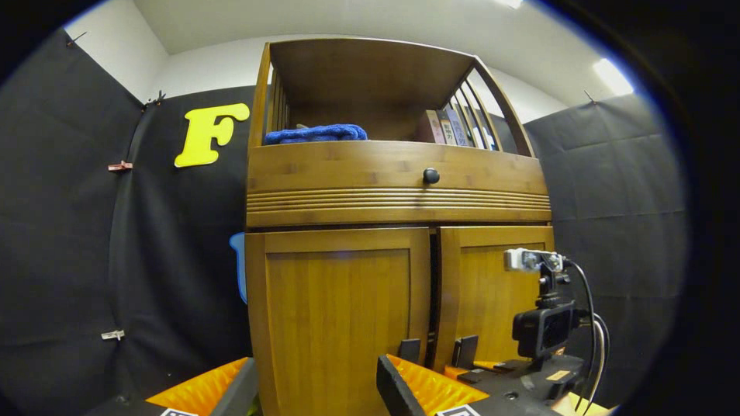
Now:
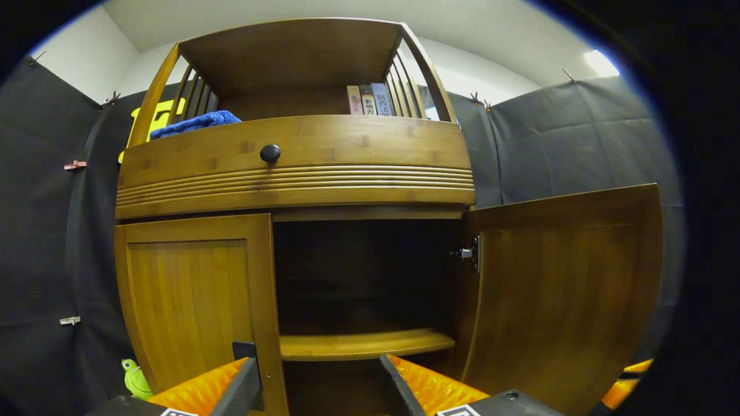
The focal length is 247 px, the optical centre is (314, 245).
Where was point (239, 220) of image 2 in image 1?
[402, 233]
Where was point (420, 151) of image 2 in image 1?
[519, 181]
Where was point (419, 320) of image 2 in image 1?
hidden
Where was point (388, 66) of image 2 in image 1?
[453, 92]
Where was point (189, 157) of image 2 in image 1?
[343, 168]
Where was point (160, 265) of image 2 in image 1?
[312, 276]
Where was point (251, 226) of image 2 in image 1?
[414, 239]
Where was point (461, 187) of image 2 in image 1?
[543, 209]
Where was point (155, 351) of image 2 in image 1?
[288, 368]
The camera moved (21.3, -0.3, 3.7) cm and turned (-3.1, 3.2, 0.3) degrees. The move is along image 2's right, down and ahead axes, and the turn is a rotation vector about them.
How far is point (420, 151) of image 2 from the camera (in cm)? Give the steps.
Match in image 1: (519, 181)
Lens distortion: too large to triangulate
Depth ~ 30.3 cm
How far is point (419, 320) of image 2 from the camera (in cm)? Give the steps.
Match in image 1: hidden, so can't triangulate
Depth ~ 42.1 cm
